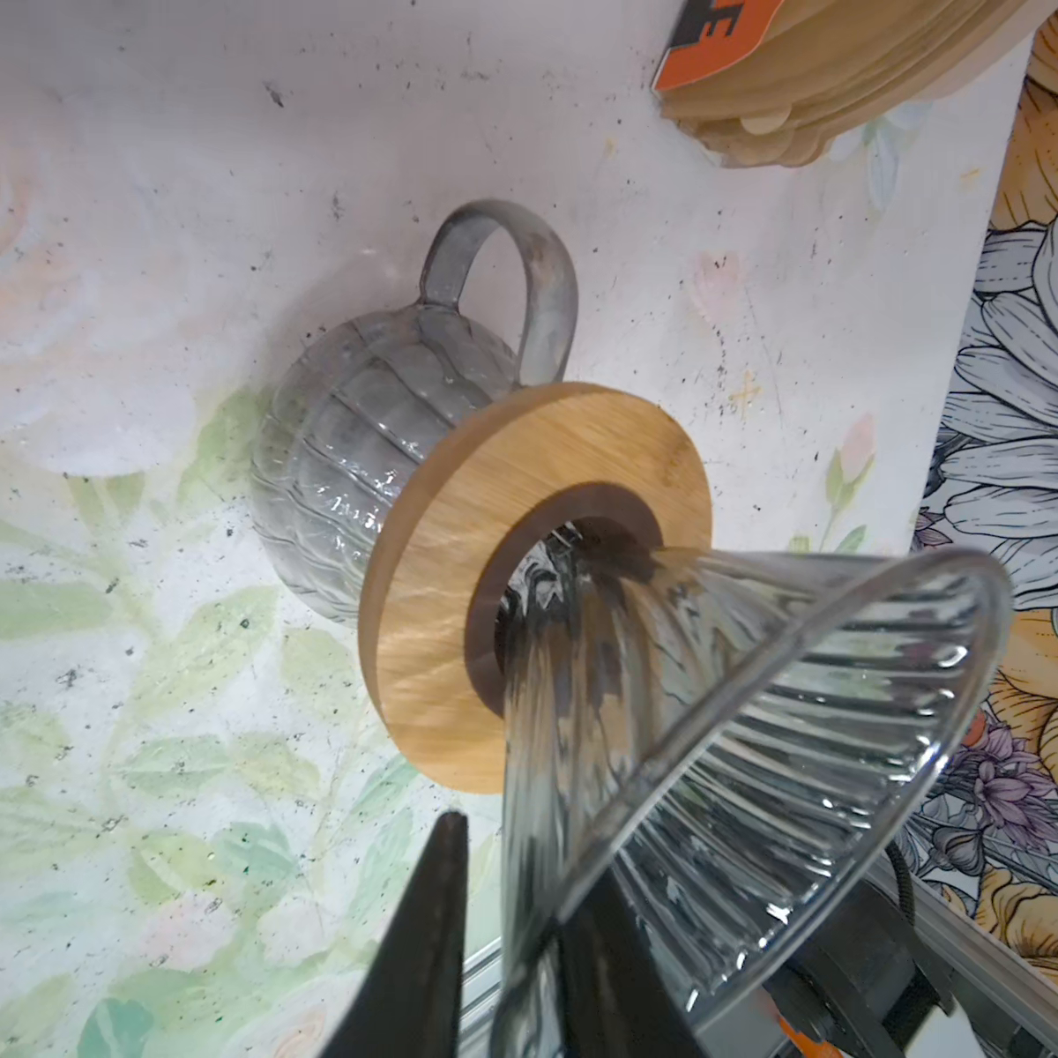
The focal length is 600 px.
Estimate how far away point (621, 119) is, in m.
0.237
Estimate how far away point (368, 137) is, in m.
0.189
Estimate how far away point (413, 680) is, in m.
0.126
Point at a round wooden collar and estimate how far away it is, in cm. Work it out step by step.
Location: (568, 453)
Edges: (382, 719), (651, 403)
Size in pixels = √((651 - 382)² + (719 - 403)²) = 415 px
True size ≈ 8.9 cm
Depth = focal length × true size / size in pixels = 600 × 8.9 / 415 = 12.9 cm
